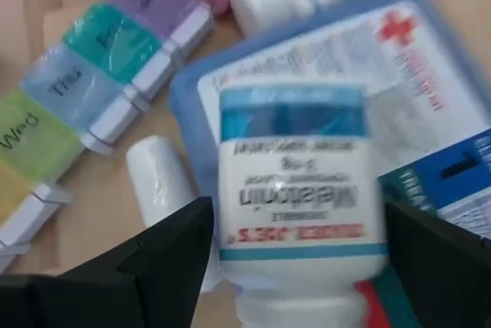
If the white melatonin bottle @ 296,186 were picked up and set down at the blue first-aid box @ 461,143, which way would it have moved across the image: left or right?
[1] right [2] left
1
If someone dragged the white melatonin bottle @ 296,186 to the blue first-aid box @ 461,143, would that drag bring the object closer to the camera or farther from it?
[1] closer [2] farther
2
